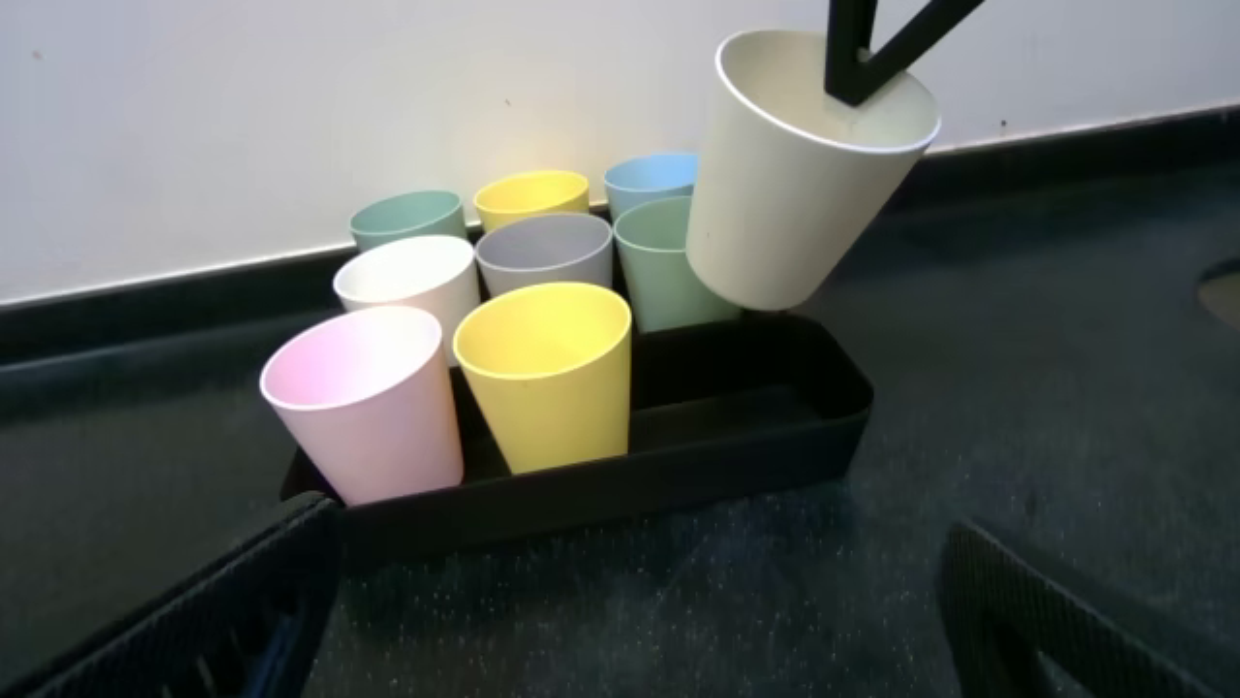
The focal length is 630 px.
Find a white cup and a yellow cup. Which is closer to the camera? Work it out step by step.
White cup: pixel (806, 156), depth ≈ 19.2 cm
Yellow cup: pixel (545, 338), depth ≈ 29.3 cm
Compare the depths: 19.2 < 29.3
Closer: white cup
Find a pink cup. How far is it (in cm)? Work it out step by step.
Position in the image: (384, 349)
Edge pixels: (342, 317), (377, 498)
Size in the image = √((377 − 342)² + (498 − 317)²) = 184 px
Physical size ≈ 8.4 cm
Distance from the camera = focal length × physical size ÷ size in the image = 630 × 8.4 ÷ 184 = 28.8 cm
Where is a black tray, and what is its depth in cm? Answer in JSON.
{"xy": [750, 388], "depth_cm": 35.0}
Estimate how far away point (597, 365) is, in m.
0.24
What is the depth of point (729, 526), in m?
0.27
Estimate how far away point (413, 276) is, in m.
0.34
